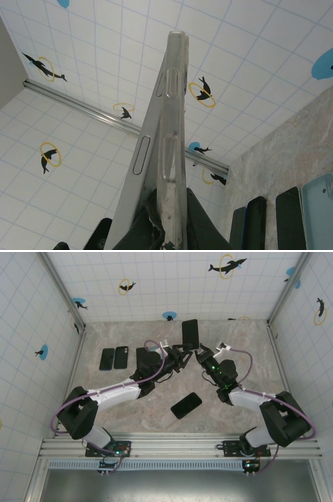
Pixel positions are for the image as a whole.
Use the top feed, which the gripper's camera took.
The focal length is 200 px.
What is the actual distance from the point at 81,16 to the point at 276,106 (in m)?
0.586

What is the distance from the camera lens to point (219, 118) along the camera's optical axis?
26.38 inches

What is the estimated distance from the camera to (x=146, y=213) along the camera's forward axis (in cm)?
6.9

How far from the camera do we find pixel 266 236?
435 mm

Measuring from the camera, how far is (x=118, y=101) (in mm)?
789

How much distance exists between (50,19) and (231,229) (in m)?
0.802

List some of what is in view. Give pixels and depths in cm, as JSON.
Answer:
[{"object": "phone case", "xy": [174, 146], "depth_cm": 7.9}]

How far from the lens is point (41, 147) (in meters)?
0.772

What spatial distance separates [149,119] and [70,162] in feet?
2.544

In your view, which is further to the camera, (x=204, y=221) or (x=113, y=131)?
(x=113, y=131)

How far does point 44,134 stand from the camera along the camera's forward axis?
80.1 centimetres

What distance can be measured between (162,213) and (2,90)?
980 millimetres

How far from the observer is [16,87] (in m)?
0.835

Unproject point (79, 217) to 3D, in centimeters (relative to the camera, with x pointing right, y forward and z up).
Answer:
(-30.3, 68.5, -31.2)

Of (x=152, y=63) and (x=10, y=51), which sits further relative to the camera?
(x=10, y=51)

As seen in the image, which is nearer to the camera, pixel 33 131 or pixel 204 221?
pixel 204 221

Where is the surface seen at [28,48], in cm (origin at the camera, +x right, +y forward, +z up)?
(-50.4, 72.6, 27.6)

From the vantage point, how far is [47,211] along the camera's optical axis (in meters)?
0.673
